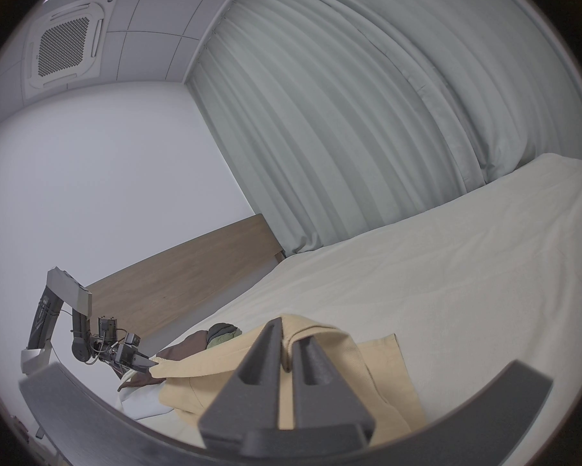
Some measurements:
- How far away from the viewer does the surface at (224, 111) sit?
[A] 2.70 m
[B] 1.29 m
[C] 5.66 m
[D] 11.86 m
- [B]
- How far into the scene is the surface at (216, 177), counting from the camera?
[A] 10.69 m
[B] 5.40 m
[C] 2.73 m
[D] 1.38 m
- [D]
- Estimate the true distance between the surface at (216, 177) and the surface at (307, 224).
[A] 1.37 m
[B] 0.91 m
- [B]
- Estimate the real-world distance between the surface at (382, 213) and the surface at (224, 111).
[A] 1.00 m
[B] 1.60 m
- [B]
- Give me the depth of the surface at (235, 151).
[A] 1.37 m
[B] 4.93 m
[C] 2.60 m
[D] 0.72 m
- [A]
